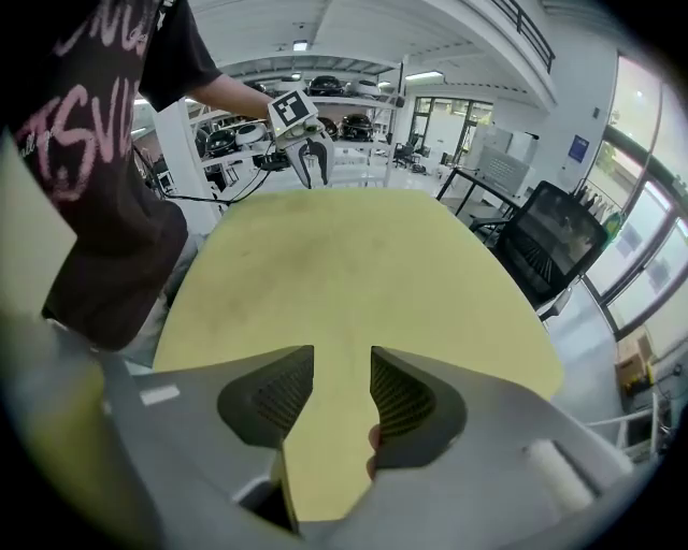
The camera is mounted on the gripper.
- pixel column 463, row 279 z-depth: 27 cm.
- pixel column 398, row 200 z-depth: 48 cm.
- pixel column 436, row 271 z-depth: 28 cm.
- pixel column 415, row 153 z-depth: 462 cm.
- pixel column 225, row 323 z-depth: 20 cm.
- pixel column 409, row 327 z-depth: 21 cm.
